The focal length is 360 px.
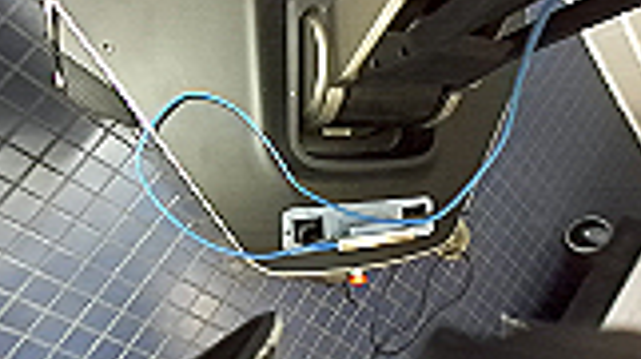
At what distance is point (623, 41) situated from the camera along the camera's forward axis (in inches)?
40.85

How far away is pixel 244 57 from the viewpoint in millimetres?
397

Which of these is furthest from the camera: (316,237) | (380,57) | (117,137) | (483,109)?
(117,137)

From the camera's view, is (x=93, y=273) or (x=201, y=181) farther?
(x=93, y=273)

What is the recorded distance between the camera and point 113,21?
0.351m

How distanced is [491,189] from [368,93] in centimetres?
80.9

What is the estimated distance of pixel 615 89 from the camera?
118.2cm

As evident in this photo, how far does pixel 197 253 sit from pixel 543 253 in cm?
108.3

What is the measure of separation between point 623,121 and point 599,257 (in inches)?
21.37

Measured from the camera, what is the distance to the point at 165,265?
2.280ft

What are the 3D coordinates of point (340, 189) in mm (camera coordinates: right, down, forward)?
(25, 13, 446)

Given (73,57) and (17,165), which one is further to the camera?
(17,165)

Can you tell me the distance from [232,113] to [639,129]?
1515 millimetres

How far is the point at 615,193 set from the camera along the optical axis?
1.288 meters

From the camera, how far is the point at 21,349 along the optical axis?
0.611m

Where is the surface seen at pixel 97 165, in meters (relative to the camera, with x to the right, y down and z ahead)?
(-0.393, -0.024, 0.629)

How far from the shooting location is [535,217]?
112.7 cm

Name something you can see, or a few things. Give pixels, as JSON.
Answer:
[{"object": "loose blue cable", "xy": [185, 97]}]
